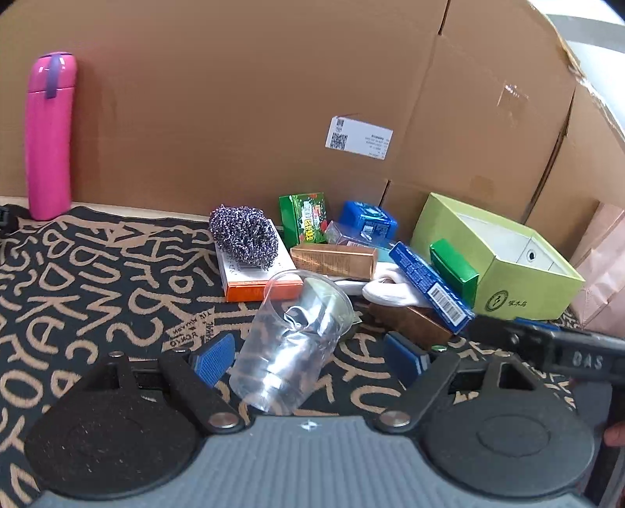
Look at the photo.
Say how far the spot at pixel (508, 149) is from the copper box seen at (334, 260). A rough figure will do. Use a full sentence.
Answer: The segment joining the spot at pixel (508, 149) and the copper box seen at (334, 260) has a length of 36 cm.
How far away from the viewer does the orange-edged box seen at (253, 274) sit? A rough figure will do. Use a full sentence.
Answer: Measured from the camera, the orange-edged box seen at (253, 274) is 24 cm away.
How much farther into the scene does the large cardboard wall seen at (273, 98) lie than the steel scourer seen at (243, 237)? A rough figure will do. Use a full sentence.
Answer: The difference in camera distance, the large cardboard wall seen at (273, 98) minus the steel scourer seen at (243, 237), is 5 cm.
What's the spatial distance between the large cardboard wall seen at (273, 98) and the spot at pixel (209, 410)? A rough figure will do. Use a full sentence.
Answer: The distance from the large cardboard wall seen at (273, 98) to the spot at pixel (209, 410) is 31 cm.
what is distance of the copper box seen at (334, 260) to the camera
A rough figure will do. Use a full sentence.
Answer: Measured from the camera, the copper box seen at (334, 260) is 27 cm away.
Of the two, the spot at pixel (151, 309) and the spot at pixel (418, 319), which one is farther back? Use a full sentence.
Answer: From the camera's viewpoint, the farther of the spot at pixel (151, 309) and the spot at pixel (418, 319) is the spot at pixel (418, 319).
